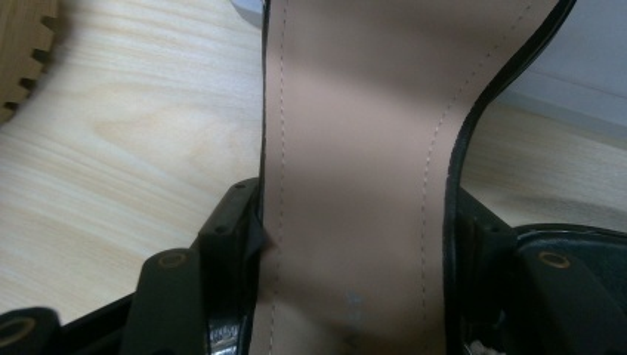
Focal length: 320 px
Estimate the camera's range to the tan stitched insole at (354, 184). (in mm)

Somewhere near 80 millimeters.

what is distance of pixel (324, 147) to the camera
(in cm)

Depth: 8.1 centimeters.

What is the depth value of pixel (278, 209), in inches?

I'd estimate 3.2 inches.

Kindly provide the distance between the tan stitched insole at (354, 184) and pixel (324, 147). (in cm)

Estimated: 1.2 centimeters.

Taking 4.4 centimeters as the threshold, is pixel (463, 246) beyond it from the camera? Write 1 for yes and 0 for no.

1

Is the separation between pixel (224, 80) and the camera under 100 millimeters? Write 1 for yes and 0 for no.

0

